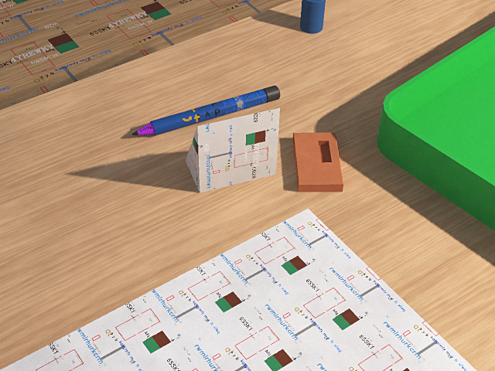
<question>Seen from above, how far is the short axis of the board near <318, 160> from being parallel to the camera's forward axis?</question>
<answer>88 degrees</answer>
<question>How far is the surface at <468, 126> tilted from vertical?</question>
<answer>90 degrees</answer>
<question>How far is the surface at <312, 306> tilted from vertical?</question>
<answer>90 degrees</answer>
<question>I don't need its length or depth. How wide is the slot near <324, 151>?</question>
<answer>0.9 centimetres</answer>
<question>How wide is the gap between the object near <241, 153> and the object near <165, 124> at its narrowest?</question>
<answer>3.8 centimetres</answer>
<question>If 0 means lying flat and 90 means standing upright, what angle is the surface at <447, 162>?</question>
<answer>90 degrees</answer>
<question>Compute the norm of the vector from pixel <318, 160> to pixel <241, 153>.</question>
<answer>7.2 centimetres</answer>
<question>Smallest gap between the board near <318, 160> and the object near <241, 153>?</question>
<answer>1.7 centimetres</answer>
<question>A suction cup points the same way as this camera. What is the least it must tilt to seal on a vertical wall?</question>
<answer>45 degrees</answer>
